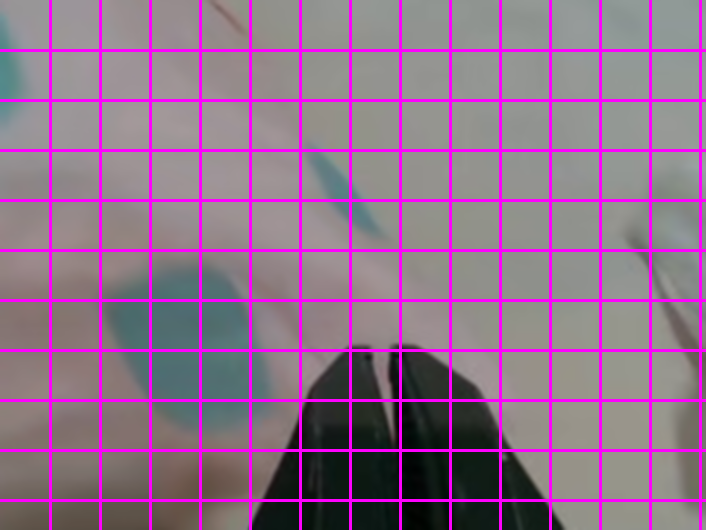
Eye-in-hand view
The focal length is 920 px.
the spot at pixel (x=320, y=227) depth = 21.2 cm.
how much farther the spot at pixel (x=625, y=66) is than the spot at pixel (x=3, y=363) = 16.8 cm.
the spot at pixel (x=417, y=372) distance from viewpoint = 9.9 cm.
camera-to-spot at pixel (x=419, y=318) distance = 21.3 cm.
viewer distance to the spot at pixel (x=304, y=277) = 20.7 cm.
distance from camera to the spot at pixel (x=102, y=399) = 20.1 cm.
